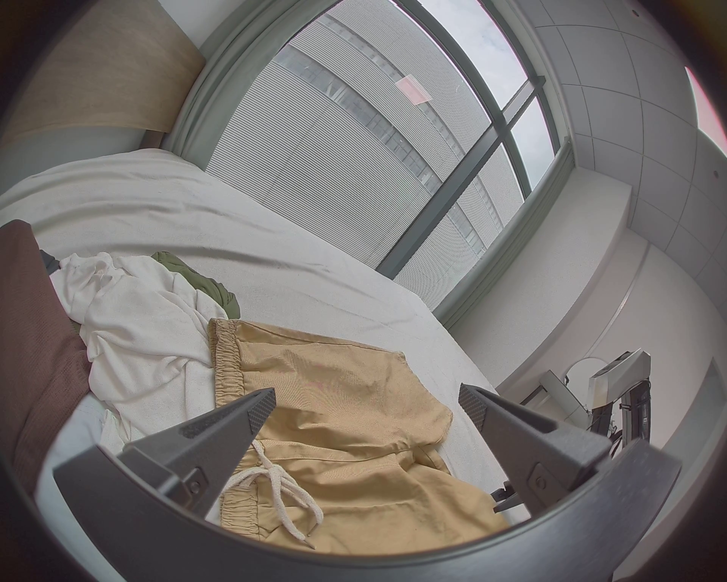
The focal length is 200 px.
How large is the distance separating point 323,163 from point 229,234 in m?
0.806

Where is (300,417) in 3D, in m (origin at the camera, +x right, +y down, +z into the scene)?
(-0.066, 0.136, 0.182)

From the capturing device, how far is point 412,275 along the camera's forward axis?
5.139 feet

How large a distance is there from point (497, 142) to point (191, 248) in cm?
190.9

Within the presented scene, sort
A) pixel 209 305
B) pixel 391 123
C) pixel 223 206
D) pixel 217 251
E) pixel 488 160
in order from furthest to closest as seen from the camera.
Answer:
pixel 488 160 → pixel 391 123 → pixel 223 206 → pixel 217 251 → pixel 209 305

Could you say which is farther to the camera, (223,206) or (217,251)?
(223,206)

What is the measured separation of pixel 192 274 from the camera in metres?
0.236

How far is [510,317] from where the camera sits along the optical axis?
160.8cm

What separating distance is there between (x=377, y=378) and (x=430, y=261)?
136.9 cm

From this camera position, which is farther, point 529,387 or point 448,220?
point 529,387

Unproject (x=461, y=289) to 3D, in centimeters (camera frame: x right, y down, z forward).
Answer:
(92.6, -1.0, 171.6)

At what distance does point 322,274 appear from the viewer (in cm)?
63.9

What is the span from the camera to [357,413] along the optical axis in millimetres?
275

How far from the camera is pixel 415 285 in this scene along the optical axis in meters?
1.637

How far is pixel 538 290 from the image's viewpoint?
1.485 meters

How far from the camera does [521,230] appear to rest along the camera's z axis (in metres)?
1.539

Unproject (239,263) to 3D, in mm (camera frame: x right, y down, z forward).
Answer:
(-267, -58, 382)

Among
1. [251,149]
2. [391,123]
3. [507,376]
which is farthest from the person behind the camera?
[507,376]

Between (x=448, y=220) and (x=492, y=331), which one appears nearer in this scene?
(x=448, y=220)

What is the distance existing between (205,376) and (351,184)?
1.213m

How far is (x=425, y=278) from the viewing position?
5.358 feet

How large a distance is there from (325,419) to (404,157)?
1410mm

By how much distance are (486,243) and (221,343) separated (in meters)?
2.087
